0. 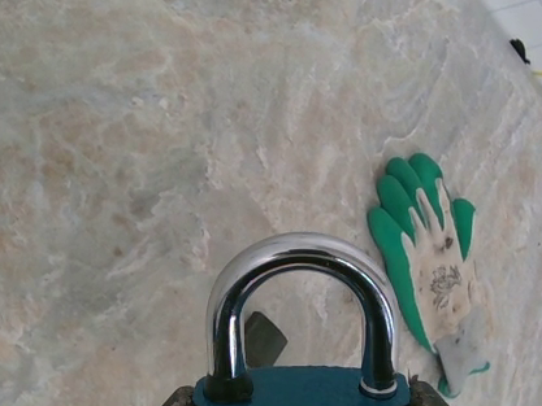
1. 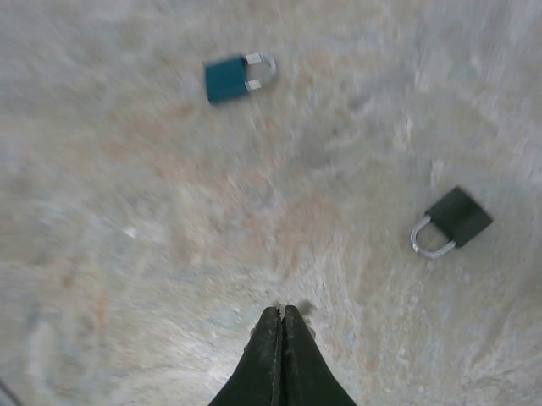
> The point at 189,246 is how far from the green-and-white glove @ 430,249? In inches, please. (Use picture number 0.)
Just about 8.6 inches.
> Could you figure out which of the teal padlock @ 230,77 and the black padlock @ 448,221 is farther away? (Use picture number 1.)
The farther one is the teal padlock.
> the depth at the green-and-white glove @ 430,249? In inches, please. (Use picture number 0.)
16.5 inches from the camera.
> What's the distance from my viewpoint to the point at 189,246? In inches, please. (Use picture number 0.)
Its depth is about 11.8 inches.
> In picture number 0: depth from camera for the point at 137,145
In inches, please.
The point at 137,145 sits about 11.2 inches away.
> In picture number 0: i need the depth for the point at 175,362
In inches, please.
I'd say 11.3 inches.
